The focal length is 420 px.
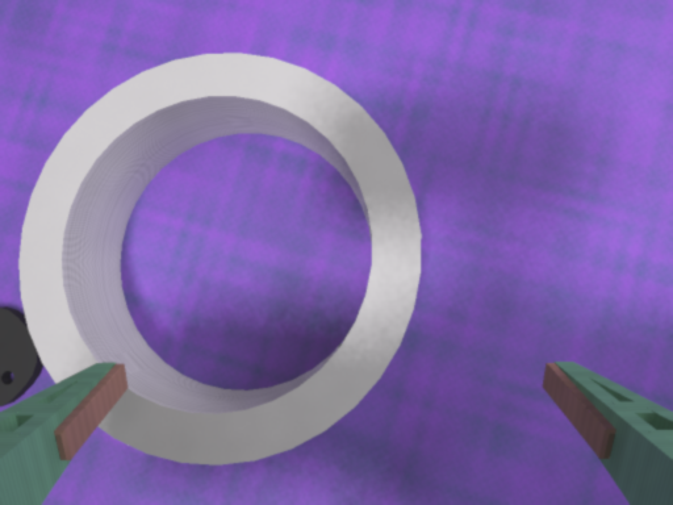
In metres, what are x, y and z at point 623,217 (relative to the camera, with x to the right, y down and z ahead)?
(0.079, -0.010, 0.115)

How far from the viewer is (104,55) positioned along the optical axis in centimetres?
13.4

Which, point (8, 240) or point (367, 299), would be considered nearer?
point (367, 299)

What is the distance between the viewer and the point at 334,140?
0.327 ft

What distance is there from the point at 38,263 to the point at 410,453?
0.352 ft

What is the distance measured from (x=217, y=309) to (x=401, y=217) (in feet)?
0.201

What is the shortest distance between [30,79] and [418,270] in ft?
0.453

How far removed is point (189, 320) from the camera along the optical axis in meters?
0.123

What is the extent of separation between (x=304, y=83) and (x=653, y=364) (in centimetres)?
11.6

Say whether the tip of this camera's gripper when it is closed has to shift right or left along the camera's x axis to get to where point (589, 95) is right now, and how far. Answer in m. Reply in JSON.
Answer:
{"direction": "right", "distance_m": 0.072}

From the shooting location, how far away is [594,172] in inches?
4.61

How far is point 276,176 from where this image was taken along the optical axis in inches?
4.92

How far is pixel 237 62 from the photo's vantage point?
104 mm

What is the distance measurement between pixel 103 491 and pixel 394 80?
0.146m

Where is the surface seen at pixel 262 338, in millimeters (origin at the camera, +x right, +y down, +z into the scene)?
(-21, 25, 120)

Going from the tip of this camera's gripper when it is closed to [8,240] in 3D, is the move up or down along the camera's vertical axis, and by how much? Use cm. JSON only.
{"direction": "up", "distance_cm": 3.1}

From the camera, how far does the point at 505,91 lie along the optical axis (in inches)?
4.79

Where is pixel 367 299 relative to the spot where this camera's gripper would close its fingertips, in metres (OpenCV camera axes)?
(0.007, -0.017, 0.002)

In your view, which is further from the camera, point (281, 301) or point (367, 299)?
point (281, 301)

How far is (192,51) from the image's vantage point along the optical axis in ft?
0.431

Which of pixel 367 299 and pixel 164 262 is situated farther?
pixel 164 262

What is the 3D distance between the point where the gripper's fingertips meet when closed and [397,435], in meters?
0.035

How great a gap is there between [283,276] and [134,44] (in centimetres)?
8.9

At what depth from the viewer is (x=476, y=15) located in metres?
0.125

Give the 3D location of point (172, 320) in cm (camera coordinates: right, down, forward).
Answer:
(-4.8, 2.0, 12.3)
